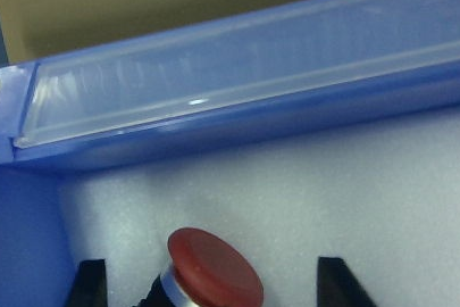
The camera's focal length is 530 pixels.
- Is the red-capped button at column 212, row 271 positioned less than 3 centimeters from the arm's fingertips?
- Yes.
